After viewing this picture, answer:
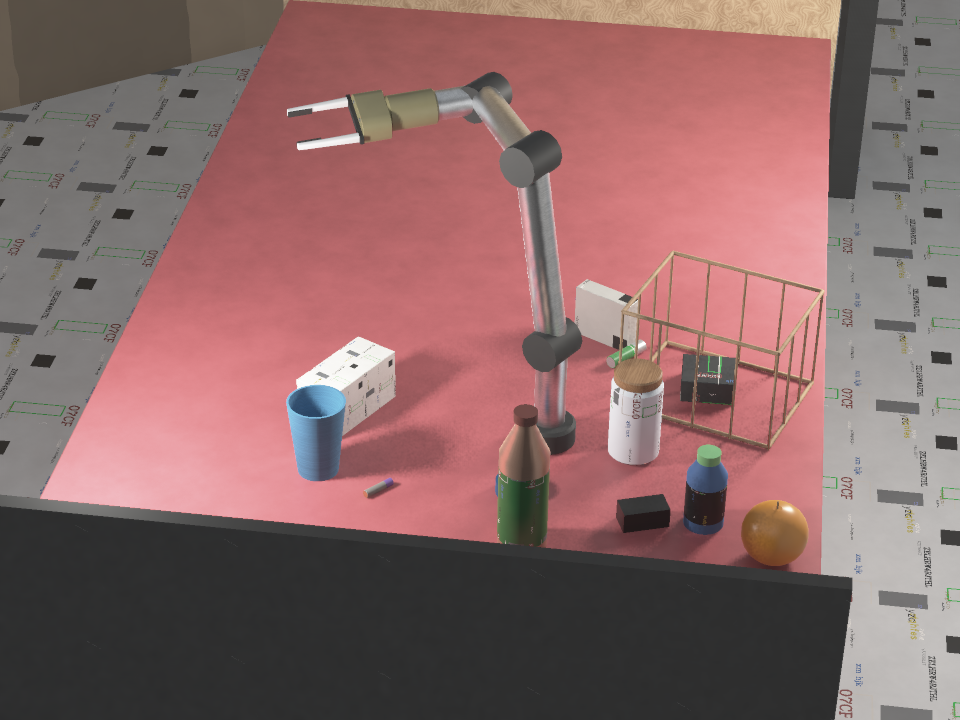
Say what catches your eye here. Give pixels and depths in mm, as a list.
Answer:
- battery (626, 353): 3180 mm
- block (643, 513): 2852 mm

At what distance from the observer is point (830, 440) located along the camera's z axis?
4173mm

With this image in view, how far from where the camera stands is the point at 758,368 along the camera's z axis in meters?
3.17

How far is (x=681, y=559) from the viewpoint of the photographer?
282.0cm

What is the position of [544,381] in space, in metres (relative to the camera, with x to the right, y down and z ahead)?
(0.085, 0.028, 2.951)

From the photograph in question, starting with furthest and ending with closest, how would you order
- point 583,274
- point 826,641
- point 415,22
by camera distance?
point 415,22
point 583,274
point 826,641

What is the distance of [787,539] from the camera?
9.070 ft

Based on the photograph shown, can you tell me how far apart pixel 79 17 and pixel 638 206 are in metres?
2.10

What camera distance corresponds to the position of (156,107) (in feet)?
17.21

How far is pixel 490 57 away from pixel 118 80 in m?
1.62

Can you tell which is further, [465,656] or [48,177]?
[48,177]

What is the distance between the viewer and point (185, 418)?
3.06 m

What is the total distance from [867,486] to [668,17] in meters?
0.93

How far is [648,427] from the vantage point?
9.666 feet

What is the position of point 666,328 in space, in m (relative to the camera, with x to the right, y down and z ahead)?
(0.267, -0.045, 3.213)

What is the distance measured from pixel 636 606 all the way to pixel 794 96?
1.70 metres

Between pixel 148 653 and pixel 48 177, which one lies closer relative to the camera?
pixel 148 653

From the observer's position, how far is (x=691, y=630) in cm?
240.4
